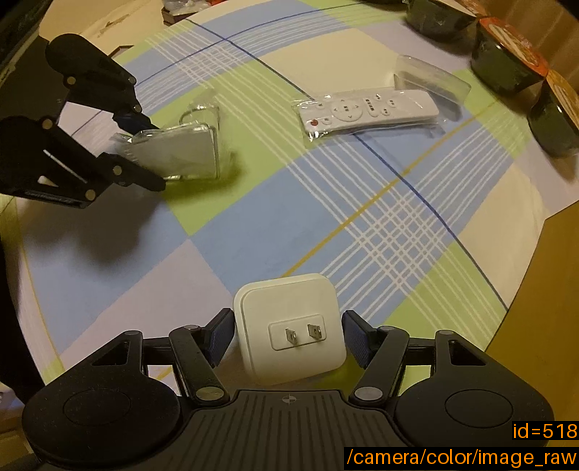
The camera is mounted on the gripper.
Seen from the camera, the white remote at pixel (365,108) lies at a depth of 0.22 m.
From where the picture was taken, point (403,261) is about 0.19 m away.
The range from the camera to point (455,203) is 0.21 m.
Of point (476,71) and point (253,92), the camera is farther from point (476,71).
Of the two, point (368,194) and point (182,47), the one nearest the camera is point (368,194).
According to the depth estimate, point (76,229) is 0.18 m from the camera.
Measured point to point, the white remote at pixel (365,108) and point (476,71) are 0.26 m apart.
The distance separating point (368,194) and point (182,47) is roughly 0.27 m.
